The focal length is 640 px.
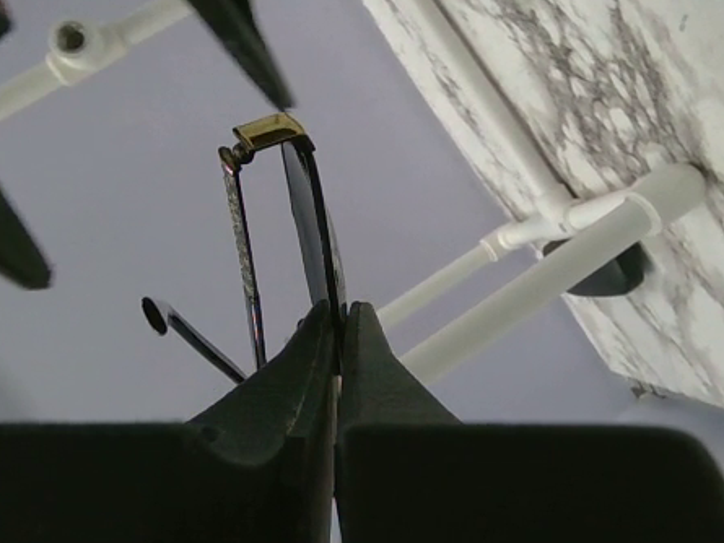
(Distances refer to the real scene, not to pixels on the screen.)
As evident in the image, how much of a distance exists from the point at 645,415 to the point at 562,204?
14.12 inches

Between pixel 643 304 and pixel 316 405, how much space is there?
0.595 metres

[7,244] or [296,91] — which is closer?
[7,244]

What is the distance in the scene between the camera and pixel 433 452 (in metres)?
0.033

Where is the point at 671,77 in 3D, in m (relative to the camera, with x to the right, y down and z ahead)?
(0.191, -0.120, 0.381)

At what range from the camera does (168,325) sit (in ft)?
2.567

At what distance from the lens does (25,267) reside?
0.189 m

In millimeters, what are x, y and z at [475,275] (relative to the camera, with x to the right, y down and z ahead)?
(144, 5, 808)

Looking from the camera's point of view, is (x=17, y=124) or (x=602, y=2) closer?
(x=602, y=2)

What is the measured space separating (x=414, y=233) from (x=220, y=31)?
0.657 m

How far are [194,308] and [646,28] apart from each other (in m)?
0.586

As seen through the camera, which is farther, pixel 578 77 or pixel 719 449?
pixel 719 449

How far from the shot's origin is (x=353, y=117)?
80.7 cm

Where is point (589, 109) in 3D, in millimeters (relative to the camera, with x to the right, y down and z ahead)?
(176, -125, 482)

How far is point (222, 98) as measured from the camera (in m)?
0.791

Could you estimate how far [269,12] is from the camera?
79.8 centimetres

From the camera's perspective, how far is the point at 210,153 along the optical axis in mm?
787

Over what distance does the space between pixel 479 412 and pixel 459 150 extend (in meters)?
0.336

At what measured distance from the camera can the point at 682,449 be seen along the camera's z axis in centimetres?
3.3

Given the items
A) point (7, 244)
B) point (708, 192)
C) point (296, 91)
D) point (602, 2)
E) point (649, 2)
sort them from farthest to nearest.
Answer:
point (296, 91), point (708, 192), point (602, 2), point (649, 2), point (7, 244)

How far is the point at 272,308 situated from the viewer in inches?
31.09

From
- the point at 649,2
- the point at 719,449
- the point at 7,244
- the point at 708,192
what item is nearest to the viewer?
the point at 7,244

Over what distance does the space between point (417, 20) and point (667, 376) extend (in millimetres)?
446
